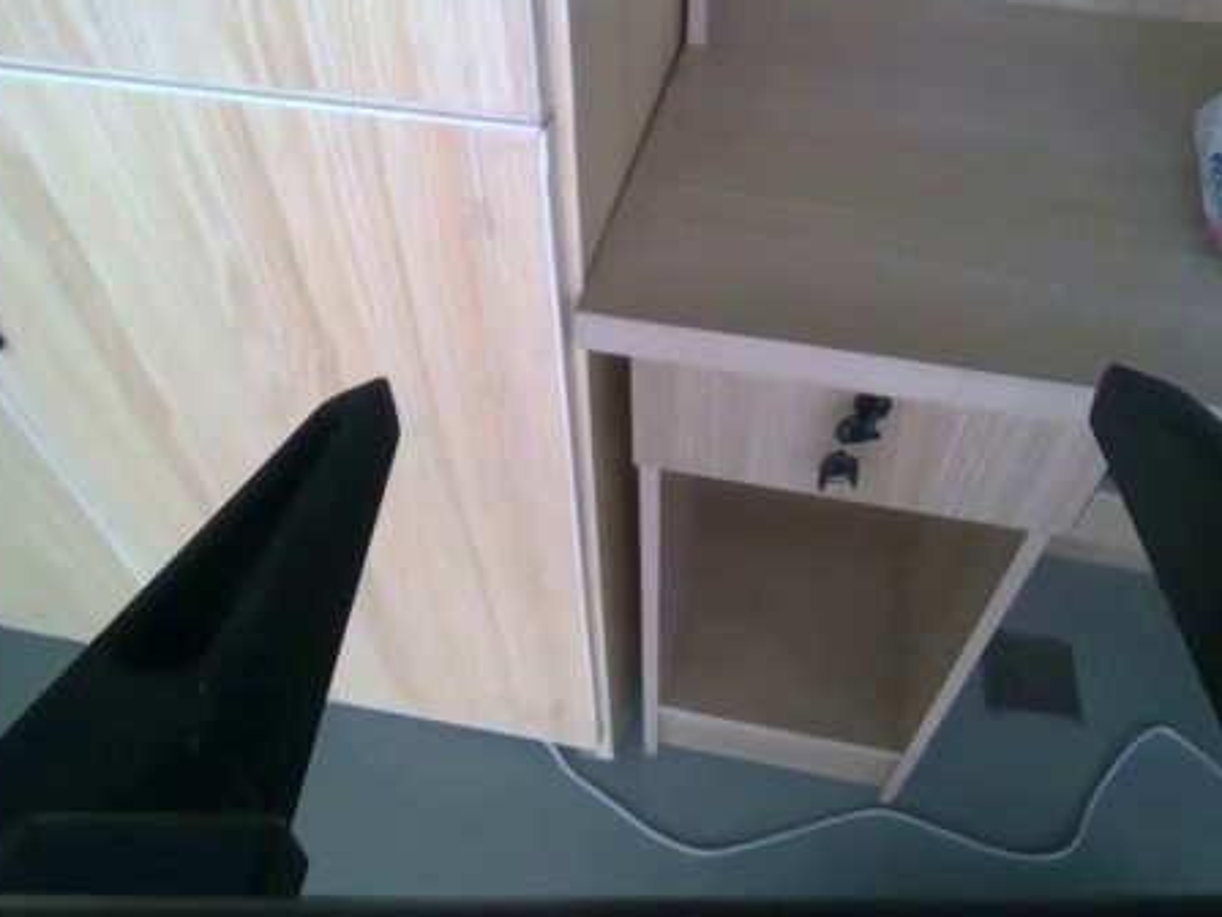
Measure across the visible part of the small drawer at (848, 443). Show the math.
True size ≈ 26.4 cm
Opposite edges: (635, 408), (1047, 477)
Size in the image = sqrt((1047 - 635)^2 + (477 - 408)^2) = 418 px
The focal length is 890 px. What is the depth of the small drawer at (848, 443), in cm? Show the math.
Depth = focal length * true size / size in the image = 890 * 26.4 / 418 = 56.2 cm
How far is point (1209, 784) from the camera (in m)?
1.047
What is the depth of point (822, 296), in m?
0.525
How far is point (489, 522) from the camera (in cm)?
70.8
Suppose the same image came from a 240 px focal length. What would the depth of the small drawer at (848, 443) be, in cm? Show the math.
Depth = focal length * true size / size in the image = 240 * 26.4 / 418 = 15.2 cm
